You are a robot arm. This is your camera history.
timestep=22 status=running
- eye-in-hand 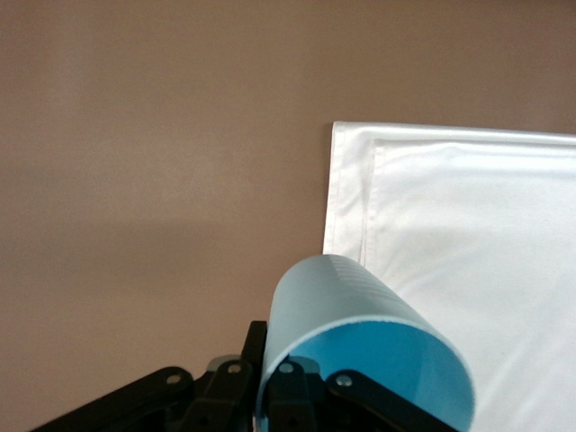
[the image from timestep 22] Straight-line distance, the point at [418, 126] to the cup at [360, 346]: 26 centimetres.
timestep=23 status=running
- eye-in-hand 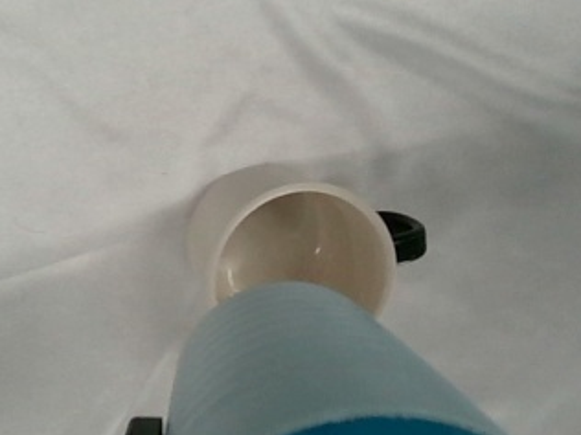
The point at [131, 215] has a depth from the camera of 40 centimetres.
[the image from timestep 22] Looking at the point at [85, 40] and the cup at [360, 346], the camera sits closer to the cup at [360, 346].
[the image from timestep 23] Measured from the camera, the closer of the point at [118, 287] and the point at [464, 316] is the point at [118, 287].
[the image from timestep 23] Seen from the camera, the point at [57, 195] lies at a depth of 38 centimetres.
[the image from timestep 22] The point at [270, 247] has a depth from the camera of 38 centimetres.
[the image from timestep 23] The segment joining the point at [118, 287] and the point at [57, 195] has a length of 6 centimetres.
